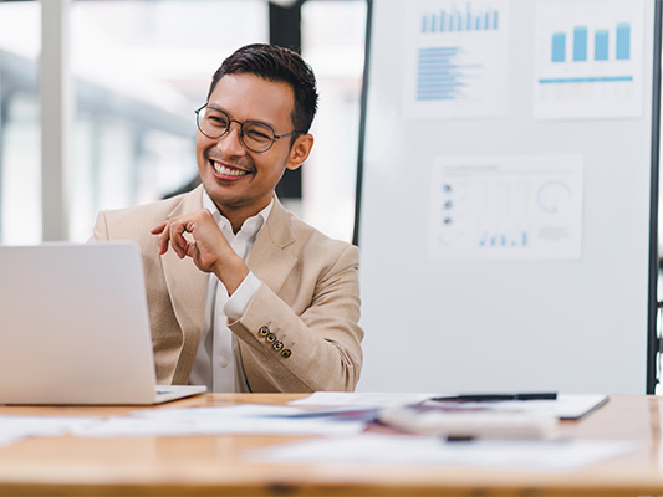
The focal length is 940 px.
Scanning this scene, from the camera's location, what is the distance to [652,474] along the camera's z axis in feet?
2.80

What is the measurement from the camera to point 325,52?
12.2 ft

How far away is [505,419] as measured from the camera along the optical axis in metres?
1.05

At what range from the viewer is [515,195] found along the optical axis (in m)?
2.69

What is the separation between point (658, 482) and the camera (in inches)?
32.9

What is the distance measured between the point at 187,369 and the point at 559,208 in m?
1.25

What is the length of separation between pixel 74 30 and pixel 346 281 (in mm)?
2390

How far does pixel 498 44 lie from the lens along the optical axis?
2758mm

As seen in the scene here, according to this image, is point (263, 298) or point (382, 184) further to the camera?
point (382, 184)

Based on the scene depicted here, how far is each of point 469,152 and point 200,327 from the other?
1.15m

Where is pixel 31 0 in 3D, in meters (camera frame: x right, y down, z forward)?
(-1.28, -1.06, 3.99)

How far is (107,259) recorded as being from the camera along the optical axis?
1.32 metres

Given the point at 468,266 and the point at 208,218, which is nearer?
the point at 208,218

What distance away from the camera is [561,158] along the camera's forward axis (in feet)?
8.74

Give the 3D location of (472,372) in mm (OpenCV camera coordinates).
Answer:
(401, 353, 2681)

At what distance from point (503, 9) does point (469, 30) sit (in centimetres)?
11

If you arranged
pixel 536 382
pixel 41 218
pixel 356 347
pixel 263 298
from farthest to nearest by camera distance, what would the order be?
pixel 41 218 → pixel 536 382 → pixel 356 347 → pixel 263 298

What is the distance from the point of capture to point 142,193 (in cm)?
419

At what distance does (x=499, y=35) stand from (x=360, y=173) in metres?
0.58

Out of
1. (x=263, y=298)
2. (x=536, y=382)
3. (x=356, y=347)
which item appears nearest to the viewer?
(x=263, y=298)

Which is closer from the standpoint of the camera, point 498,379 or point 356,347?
point 356,347

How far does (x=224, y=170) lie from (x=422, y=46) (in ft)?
3.54

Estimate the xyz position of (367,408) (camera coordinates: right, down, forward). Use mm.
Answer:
(50, 223, 1309)
